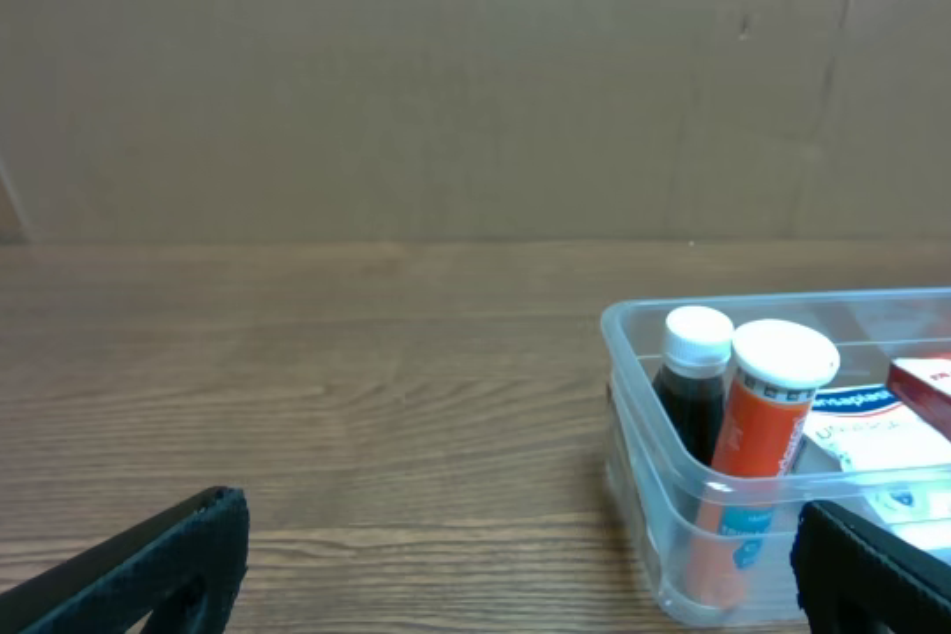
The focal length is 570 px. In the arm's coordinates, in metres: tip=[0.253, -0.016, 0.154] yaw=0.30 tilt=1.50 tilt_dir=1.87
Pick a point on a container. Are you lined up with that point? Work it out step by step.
Container: pixel (914, 323)
Where the gripper would land if lowered vertically: below the image
Offset right in the image ~ 0.237 m
Offset up in the image ~ 0.224 m
Image right, in the arm's axes = (cos(yaw), sin(yaw)) = (cos(0.30), sin(0.30)) = (0.955, 0.296)
Image up, in the arm's axes = (-sin(yaw), cos(yaw)) = (-0.296, 0.955)
Move = offset right * image right + offset up * image up = 0.237 * (0.955, 0.296) + 0.224 * (-0.296, 0.955) = (0.160, 0.284) m
Target = tip + move = (0.253, -0.016) + (0.160, 0.284) = (0.413, 0.268) m
Length of the move = sqrt(0.160**2 + 0.284**2) = 0.326 m
Lined up (within 0.02 m)? 0.326 >= 0.02, so no
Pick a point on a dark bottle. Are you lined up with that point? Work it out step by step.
Dark bottle: pixel (700, 326)
Where the gripper would land if lowered vertically: below the image
Offset right in the image ~ 0.081 m
Offset up in the image ~ 0.150 m
Image right, in the arm's axes = (cos(yaw), sin(yaw)) = (cos(0.30), sin(0.30)) = (0.955, 0.296)
Image up, in the arm's axes = (-sin(yaw), cos(yaw)) = (-0.296, 0.955)
Move = offset right * image right + offset up * image up = 0.081 * (0.955, 0.296) + 0.150 * (-0.296, 0.955) = (0.033, 0.167) m
Target = tip + move = (0.253, -0.016) + (0.033, 0.167) = (0.286, 0.151) m
Length of the move = sqrt(0.033**2 + 0.167**2) = 0.170 m
Lined up (within 0.02 m)? 0.170 >= 0.02, so no
